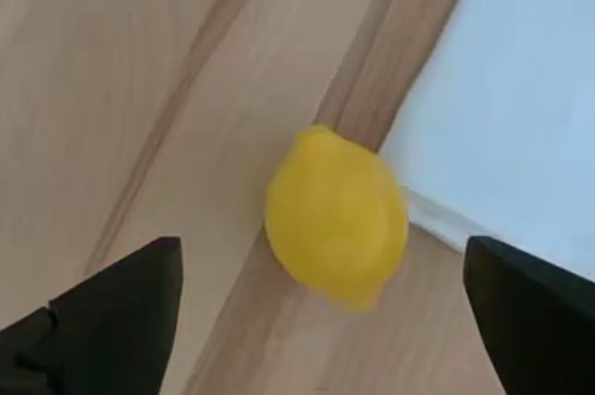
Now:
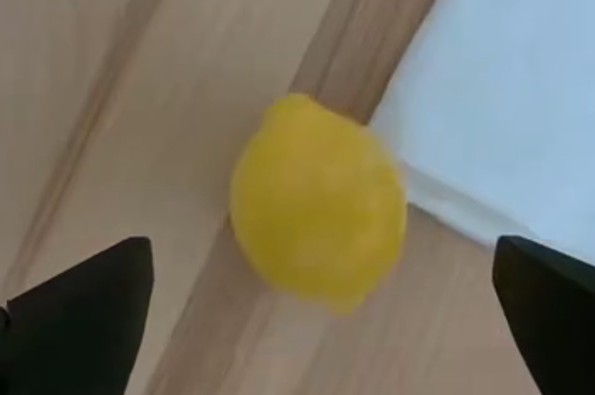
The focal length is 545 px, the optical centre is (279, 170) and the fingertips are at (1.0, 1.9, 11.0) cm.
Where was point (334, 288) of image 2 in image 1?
[349, 291]
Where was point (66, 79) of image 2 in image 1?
[133, 118]
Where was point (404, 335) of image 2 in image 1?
[411, 339]
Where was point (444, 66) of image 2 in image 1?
[440, 105]
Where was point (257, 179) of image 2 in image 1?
[286, 195]
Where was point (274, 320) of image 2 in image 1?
[299, 319]
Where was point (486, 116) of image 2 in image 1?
[476, 147]
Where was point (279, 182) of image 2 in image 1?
[304, 198]
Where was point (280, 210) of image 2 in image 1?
[306, 219]
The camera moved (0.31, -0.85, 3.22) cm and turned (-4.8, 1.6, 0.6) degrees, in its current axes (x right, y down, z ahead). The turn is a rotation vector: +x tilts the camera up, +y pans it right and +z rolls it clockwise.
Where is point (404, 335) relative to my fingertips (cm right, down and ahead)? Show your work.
In image 1: (411, 339)
Lens distortion: small
Without the rotation = (411, 339) rotated by (4.8, -1.6, -0.6) degrees = (394, 288)
Disparity in y = 288 − 335 = -47 px
Pixels from centre = 288 − 170 = 118 px
Depth = (focal length × move down − pixels from centre × move ahead) / disparity = (545 × (-0.85) − 118 × 3.22) / (-47) = (-463.25 − 379.96) / (-47) = -843.21 / (-47) = 17.9 cm
Right of the camera = (x − centre x) × depth / focal length = (404 − 279) × 17.9 / 545 = 4.1 cm
Down from the camera = (y − centre y) × depth / focal length = (335 − 170) × 17.9 / 545 = 5.4 cm
From the fingertips = (right, down, depth) − fingertips = (4.1, 5.4, 17.9) − (1.0, 1.9, 11.0) = (3.1, 3.5, 6.9) cm
Between the fingers? no
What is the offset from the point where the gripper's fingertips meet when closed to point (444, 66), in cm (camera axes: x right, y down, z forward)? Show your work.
In image 1: (440, 105)
Lens distortion: small
Without the rotation = (440, 105) rotated by (4.8, -1.6, -0.6) degrees = (425, 57)
Disparity in x = 425 − 444 = -19 px
Pixels from centre = 425 − 279 = 146 px
Depth = (focal length × move right − pixels from centre × move ahead) / disparity = (545 × 0.31 − 146 × 3.22) / (-19) = (168.95 − 470.12) / (-19) = -301.17 / (-19) = 15.9 cm
Right of the camera = (x − centre x) × depth / focal length = (444 − 279) × 15.9 / 545 = 4.8 cm
Down from the camera = (y − centre y) × depth / focal length = (66 − 170) × 15.9 / 545 = -3.0 cm
From the fingertips = (right, down, depth) − fingertips = (4.8, -3.0, 15.9) − (1.0, 1.9, 11.0) = (3.8, -4.9, 4.9) cm
Between the fingers? no
